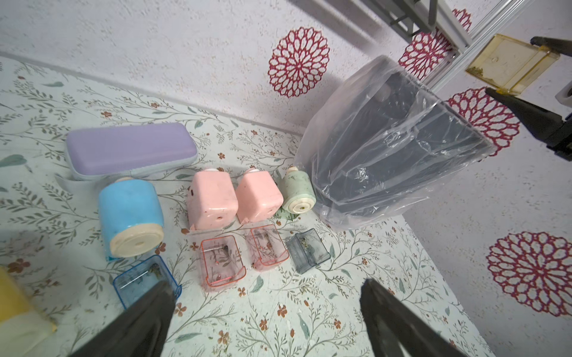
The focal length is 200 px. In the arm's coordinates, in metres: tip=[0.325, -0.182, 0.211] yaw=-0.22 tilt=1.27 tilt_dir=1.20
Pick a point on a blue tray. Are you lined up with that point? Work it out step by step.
Blue tray: pixel (145, 278)
Going straight down, the gripper lands at: (191, 343)
Error right in the image ≈ -0.070 m
Error up in the image ≈ 0.055 m
Image right, in the arm's axes = (cos(yaw), sin(yaw)) = (cos(-0.22), sin(-0.22)) = (0.976, -0.218)
Image up, in the arm's axes = (-sin(yaw), cos(yaw)) = (0.218, 0.976)
Move = error right × image right + error up × image up = -0.070 × (0.976, -0.218) + 0.055 × (0.218, 0.976) = (-0.056, 0.069) m
Goal = tip + move = (0.325, -0.182) + (-0.056, 0.069) = (0.269, -0.113) m
Distance to move = √((-0.056)² + 0.069²) = 0.089 m
Lined up (within 0.02 m)? 0.089 ≥ 0.02, so no
